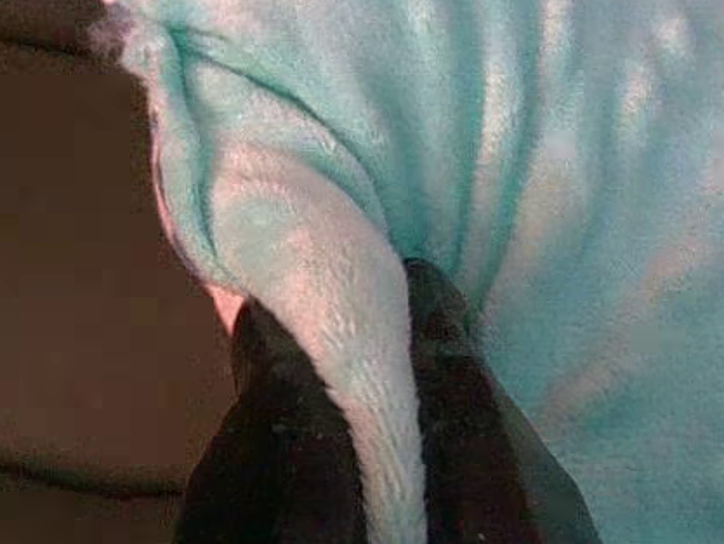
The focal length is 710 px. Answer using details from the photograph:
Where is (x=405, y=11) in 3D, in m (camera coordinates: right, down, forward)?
(0.006, -0.039, 0.105)

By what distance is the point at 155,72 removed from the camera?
0.093 m

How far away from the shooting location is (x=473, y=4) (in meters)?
0.110

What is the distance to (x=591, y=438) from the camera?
0.099m

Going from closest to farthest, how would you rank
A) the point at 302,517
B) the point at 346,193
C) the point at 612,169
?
the point at 302,517 < the point at 346,193 < the point at 612,169

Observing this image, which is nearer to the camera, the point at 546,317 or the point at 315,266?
the point at 315,266

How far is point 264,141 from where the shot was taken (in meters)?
0.091

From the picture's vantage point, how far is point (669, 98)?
121mm

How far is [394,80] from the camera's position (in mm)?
102

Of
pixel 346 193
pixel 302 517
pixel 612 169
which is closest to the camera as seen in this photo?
pixel 302 517

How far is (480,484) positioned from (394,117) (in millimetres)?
57

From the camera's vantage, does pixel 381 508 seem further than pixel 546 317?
No

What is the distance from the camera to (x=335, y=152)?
3.67 inches

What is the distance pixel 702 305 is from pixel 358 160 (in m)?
0.055

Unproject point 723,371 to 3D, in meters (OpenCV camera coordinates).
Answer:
(0.052, 0.014, 0.105)

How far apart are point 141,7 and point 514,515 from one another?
8.4 centimetres

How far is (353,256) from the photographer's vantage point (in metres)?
0.076

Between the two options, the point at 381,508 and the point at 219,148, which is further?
the point at 219,148

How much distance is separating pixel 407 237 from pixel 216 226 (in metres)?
0.030

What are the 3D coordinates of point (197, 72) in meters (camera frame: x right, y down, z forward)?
(-0.023, -0.028, 0.097)

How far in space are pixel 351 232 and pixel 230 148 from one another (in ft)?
0.073

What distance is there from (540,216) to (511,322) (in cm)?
1.7

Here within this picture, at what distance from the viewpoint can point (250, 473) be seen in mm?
60
